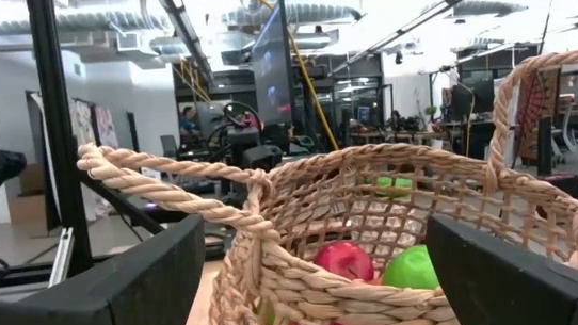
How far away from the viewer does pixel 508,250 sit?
Approximately 0.08 m.
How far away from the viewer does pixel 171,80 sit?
Approximately 5.67 m.
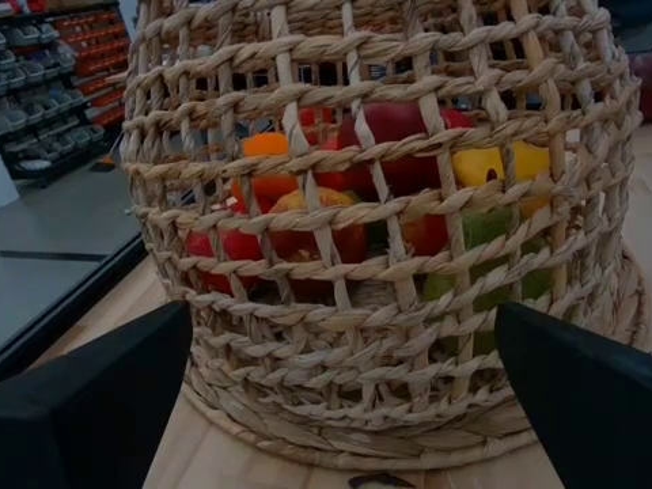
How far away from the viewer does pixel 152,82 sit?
Approximately 0.21 m.
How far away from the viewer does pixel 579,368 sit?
Approximately 0.08 m.
